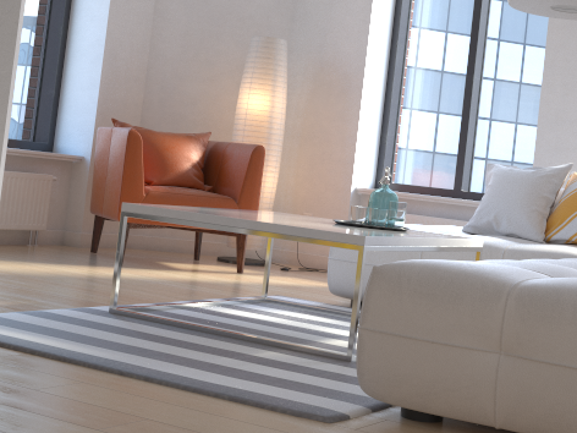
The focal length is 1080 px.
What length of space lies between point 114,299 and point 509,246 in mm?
1873

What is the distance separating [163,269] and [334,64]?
2.12m

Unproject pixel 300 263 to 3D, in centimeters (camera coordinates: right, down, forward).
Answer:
(8, 32, 761)

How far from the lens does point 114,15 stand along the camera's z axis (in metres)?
7.30

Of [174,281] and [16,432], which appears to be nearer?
[16,432]

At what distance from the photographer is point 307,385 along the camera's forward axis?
128 inches

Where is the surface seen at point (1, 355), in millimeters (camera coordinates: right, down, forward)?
(-841, 405, 3310)

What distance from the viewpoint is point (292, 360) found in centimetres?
367

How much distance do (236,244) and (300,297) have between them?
1083mm

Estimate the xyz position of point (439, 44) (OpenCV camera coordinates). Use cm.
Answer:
(109, -124, 772)

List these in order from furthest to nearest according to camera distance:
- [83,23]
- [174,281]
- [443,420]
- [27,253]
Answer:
[83,23] → [27,253] → [174,281] → [443,420]

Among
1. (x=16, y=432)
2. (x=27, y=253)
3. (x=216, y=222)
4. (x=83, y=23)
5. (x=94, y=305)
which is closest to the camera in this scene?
(x=16, y=432)

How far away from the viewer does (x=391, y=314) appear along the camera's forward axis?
2.90 m

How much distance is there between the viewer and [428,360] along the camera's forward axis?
2.84 meters

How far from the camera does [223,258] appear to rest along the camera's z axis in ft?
24.3

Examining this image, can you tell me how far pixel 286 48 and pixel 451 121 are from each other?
1.29 meters

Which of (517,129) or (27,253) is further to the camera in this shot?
(517,129)

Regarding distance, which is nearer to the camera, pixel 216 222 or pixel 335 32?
pixel 216 222

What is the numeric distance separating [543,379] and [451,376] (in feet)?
0.81

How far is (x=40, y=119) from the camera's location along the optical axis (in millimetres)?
7459

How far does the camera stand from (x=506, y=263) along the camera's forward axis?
334 centimetres

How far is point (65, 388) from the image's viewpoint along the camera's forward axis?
2.94 metres

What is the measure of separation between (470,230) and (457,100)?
206 cm
